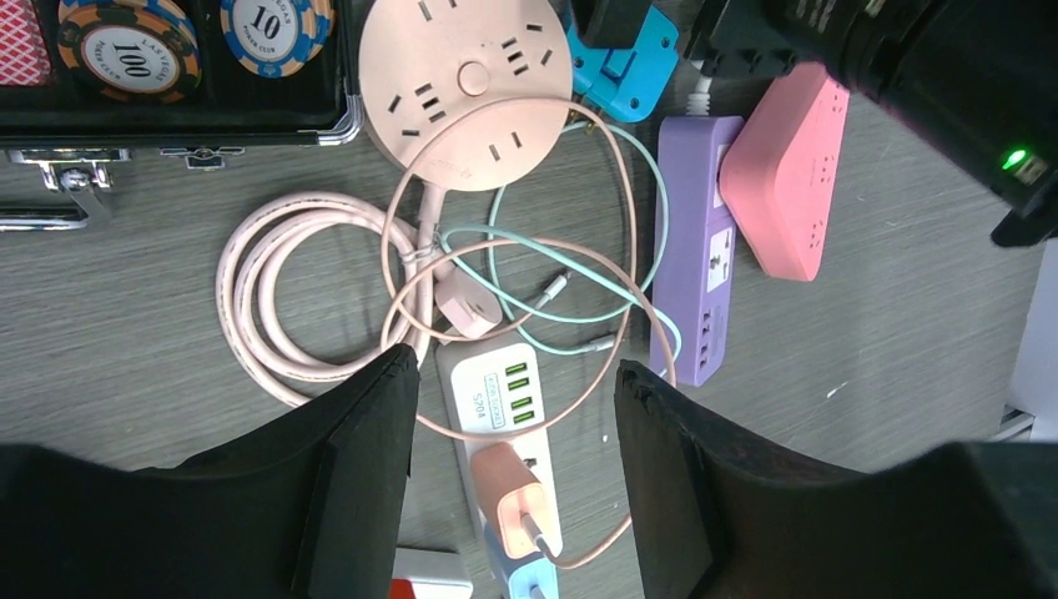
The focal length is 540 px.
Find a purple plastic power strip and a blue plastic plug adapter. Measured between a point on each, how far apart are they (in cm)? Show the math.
Purple plastic power strip: at (693, 283), depth ≈ 32.3 cm
Blue plastic plug adapter: at (527, 574), depth ≈ 28.5 cm
Gap across the image ≈ 18.5 cm
Depth gap = 32.3 − 28.5 = 3.8 cm
Distance = √(gap across the image² + depth gap²) = √(18.5² + 3.8²) = 18.9 cm
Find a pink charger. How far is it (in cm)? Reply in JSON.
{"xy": [780, 161], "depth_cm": 29.4}
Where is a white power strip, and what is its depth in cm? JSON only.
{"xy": [490, 373], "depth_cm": 28.9}
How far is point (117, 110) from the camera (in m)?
0.19
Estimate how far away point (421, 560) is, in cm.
32.7
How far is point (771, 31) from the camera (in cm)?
19.2
